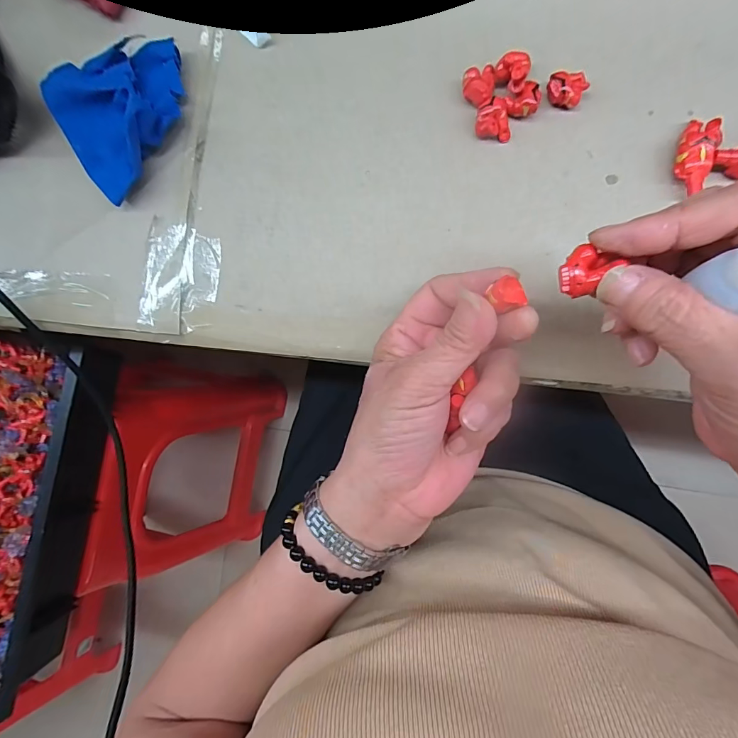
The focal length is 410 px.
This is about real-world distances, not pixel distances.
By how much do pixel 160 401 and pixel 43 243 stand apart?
0.406 meters

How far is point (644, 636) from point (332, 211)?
273 millimetres

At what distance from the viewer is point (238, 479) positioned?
85.7 cm

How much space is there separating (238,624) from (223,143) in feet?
0.982

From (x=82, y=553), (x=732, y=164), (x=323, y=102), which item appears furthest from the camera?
(x=82, y=553)

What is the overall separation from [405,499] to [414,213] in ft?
0.546

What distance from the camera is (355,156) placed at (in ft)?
0.844

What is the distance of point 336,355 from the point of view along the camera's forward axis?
0.262 m

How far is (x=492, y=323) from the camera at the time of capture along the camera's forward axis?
0.598ft

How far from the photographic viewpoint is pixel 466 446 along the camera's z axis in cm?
20.9

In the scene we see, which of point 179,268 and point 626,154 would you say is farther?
point 179,268

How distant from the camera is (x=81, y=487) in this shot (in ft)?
1.698

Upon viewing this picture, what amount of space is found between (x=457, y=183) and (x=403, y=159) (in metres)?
0.037

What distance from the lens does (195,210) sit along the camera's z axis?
0.274 meters

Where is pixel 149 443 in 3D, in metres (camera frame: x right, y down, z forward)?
(-0.338, 0.114, 0.636)

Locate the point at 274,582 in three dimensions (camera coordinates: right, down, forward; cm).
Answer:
(-5.3, 12.0, 23.2)

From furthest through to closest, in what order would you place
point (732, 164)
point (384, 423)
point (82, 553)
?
point (82, 553), point (732, 164), point (384, 423)

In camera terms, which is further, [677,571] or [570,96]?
[677,571]

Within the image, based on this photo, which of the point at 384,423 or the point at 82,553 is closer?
the point at 384,423

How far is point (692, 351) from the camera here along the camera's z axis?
0.142m

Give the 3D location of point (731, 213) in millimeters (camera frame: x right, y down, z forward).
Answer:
(117, -50, 134)

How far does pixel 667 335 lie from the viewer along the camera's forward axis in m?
0.147

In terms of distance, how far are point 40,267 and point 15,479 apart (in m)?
0.339
